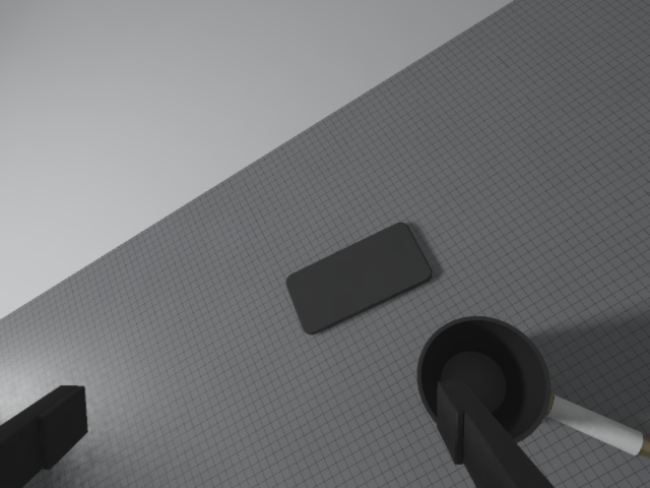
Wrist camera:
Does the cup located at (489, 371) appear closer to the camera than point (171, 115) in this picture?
yep
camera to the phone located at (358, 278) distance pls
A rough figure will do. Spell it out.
forty-four centimetres
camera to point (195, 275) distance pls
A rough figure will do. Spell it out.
fifty centimetres
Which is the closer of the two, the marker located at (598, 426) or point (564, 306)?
the marker located at (598, 426)
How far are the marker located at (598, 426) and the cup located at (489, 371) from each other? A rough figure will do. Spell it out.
nine centimetres
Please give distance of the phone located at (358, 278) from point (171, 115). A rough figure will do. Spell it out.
one hundred fifty-four centimetres
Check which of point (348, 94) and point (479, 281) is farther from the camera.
point (348, 94)
